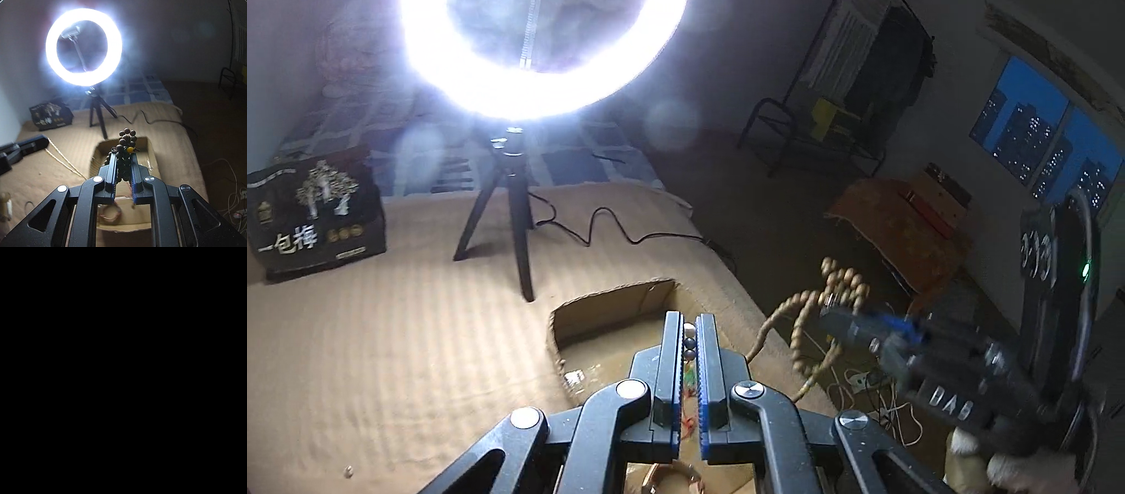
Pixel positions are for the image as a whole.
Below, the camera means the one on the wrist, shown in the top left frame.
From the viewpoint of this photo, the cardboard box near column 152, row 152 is 312 mm away.
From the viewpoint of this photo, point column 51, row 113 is 508 mm away.
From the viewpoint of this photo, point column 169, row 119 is 482 mm away.
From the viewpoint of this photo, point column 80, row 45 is 270 mm away.
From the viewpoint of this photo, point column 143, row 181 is 77 mm away.
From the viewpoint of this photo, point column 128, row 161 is 107 mm away.
